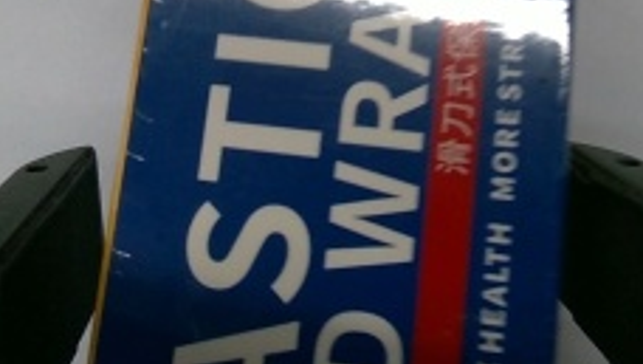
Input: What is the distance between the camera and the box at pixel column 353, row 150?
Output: 8.3 cm.
